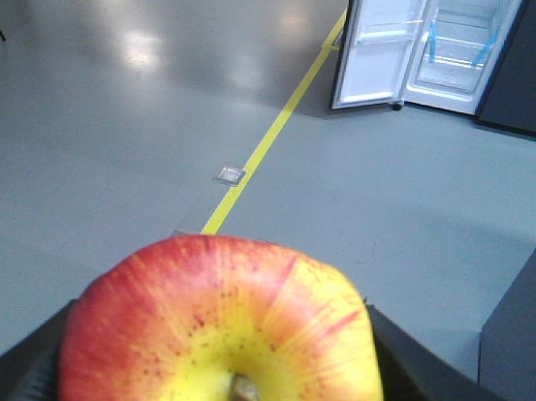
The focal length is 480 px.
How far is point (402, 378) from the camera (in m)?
0.087
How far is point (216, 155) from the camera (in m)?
2.163
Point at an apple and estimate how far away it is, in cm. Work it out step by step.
Location: (218, 349)
Edge pixels: (61, 350), (374, 350)
Span in the image = 374 - 61 = 313 px
True span ≈ 6.1 cm
Depth = focal length * true span / span in the image = 480 * 6.1 / 313 = 9.4 cm
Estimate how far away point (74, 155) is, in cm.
215.4
